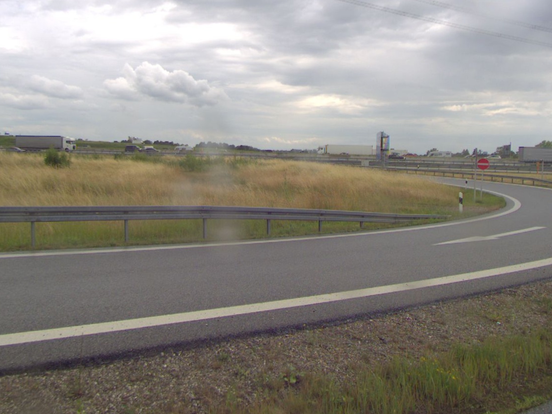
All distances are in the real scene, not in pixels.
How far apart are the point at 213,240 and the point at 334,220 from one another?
7691 millimetres

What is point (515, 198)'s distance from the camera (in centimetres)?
3058

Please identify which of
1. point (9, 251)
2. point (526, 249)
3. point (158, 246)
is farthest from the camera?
point (526, 249)

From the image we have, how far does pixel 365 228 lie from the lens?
14.2 metres

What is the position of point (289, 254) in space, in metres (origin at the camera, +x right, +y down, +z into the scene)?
(0.24, 0.82, 8.98)

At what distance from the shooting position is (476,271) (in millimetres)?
7705

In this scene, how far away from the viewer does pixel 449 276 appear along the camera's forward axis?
7.26 meters

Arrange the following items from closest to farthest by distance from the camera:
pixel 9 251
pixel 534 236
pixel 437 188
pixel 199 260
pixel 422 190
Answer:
pixel 199 260 < pixel 9 251 < pixel 534 236 < pixel 422 190 < pixel 437 188

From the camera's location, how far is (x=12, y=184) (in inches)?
756

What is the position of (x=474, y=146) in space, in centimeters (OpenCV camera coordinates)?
(1192, -356, 3024)

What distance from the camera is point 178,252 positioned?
8.93 metres

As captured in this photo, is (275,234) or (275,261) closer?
(275,261)

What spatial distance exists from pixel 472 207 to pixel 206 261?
18286 mm

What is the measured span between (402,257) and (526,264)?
189 cm

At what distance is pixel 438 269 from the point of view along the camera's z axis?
24.8 ft

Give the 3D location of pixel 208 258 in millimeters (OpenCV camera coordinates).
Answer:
(-1155, 846, 8347)

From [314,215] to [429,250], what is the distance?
4.75 meters

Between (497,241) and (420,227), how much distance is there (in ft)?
11.8

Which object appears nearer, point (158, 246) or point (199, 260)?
point (199, 260)

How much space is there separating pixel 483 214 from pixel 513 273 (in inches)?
530

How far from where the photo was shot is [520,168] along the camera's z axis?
32.8 m

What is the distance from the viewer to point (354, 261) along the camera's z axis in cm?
836
